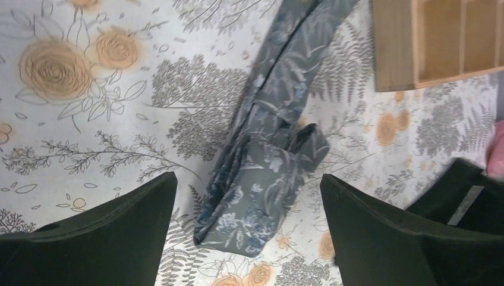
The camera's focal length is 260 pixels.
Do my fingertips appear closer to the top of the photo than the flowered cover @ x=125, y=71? No.
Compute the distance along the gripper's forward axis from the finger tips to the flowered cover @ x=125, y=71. Still 8 centimetres.
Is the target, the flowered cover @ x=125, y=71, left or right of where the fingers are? Easy: left.
